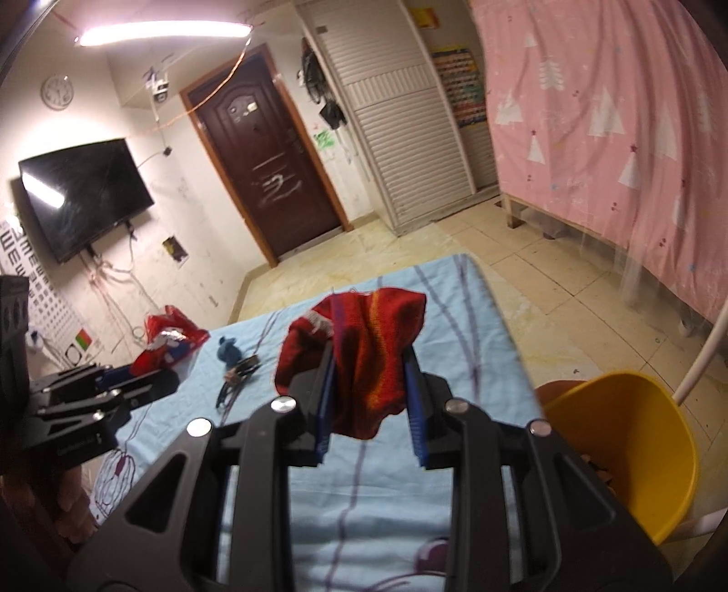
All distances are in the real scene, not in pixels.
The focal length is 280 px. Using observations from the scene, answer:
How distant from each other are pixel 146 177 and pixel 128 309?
3.492 feet

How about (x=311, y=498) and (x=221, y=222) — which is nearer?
(x=311, y=498)

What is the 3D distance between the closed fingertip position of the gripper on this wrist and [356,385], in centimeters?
2.6

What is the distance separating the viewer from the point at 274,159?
2.313 metres

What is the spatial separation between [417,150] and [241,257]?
1923mm

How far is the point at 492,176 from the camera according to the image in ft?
6.909

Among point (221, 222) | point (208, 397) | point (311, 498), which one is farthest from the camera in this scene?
point (221, 222)

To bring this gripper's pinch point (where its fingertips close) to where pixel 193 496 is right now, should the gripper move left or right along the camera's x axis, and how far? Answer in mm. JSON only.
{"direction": "left", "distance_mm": 41}

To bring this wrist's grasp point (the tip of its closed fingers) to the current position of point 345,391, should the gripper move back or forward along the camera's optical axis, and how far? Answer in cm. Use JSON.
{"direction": "back", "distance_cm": 2.5}

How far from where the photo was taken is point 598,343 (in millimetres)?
824

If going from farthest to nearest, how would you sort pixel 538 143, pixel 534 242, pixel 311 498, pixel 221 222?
1. pixel 221 222
2. pixel 534 242
3. pixel 538 143
4. pixel 311 498

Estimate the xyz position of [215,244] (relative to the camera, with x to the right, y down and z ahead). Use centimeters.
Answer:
(-139.8, -38.5, 226.5)

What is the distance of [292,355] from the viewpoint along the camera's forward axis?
0.116 m

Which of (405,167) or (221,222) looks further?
(221,222)

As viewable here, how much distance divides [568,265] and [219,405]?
1.557 m

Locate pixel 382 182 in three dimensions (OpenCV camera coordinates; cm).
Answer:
(10.2, -75.6, 194.2)

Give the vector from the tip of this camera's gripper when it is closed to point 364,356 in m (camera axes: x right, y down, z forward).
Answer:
(-0.003, -0.009, -0.021)

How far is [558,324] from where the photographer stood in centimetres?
98.6

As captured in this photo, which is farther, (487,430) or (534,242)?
(534,242)

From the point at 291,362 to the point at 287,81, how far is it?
2.611 metres

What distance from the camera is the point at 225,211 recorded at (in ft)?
7.675

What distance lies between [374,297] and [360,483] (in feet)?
0.435

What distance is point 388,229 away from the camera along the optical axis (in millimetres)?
2386

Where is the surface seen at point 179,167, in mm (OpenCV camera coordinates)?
(-1726, -1086, 1956)

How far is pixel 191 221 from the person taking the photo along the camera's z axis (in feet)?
6.453

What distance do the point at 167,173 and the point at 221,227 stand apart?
0.795 meters

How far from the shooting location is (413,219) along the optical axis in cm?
213.5
